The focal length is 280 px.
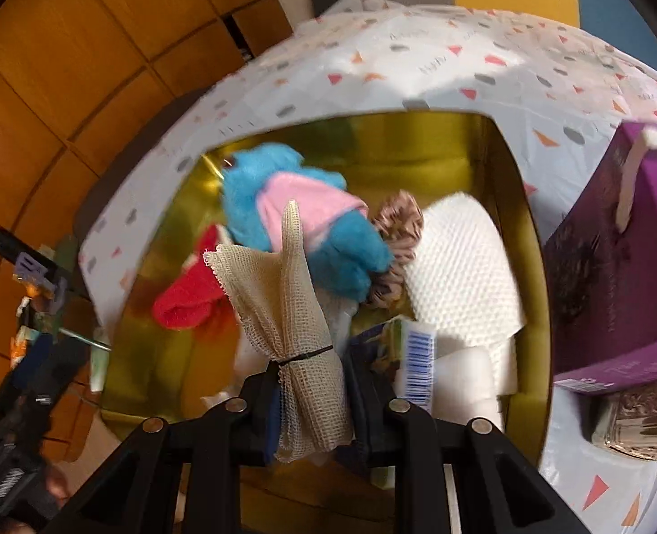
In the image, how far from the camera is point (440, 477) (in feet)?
0.149

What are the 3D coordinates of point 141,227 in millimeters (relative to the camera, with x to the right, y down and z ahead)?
(-261, -58, 323)

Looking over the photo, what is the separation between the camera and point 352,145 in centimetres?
22.5

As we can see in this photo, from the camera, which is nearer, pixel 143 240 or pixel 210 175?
pixel 210 175

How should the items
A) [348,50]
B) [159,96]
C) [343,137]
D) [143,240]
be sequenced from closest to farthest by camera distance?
[343,137] < [143,240] < [348,50] < [159,96]

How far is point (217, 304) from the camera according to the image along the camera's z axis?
21.4 cm

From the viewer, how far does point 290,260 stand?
0.116 m

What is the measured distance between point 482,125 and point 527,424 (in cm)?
19.8

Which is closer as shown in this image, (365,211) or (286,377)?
(286,377)

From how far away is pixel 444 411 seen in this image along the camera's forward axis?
0.097 m

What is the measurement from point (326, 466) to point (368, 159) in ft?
0.788

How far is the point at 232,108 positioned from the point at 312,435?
476mm

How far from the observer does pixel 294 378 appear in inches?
3.68

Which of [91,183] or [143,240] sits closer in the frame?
[143,240]

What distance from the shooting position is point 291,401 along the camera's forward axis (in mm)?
93

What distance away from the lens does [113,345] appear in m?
0.162

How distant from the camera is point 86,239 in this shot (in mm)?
409

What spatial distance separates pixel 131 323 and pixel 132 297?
2.2 centimetres

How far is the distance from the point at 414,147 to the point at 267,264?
167 millimetres

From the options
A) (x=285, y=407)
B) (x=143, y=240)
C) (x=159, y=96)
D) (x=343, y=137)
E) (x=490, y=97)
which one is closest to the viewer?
(x=285, y=407)

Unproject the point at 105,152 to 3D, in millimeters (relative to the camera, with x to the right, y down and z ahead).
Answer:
(-711, -385, 620)

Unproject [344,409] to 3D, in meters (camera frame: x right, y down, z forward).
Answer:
(0.006, 0.052, 0.092)

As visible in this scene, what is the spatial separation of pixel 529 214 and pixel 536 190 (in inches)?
3.96
